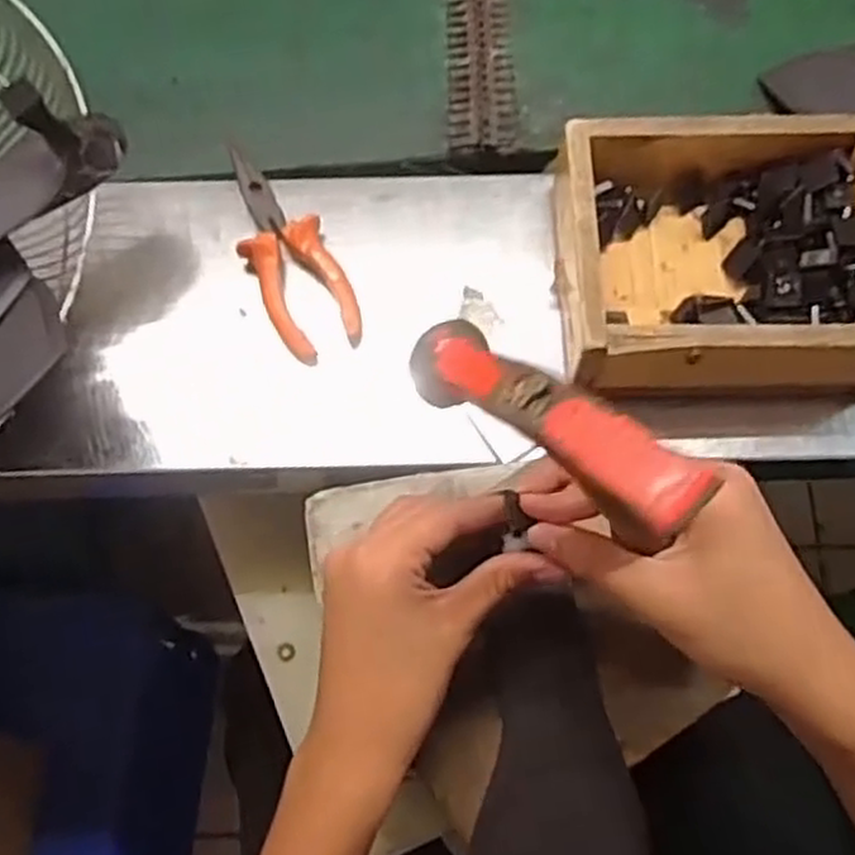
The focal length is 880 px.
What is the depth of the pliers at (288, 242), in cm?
53.3
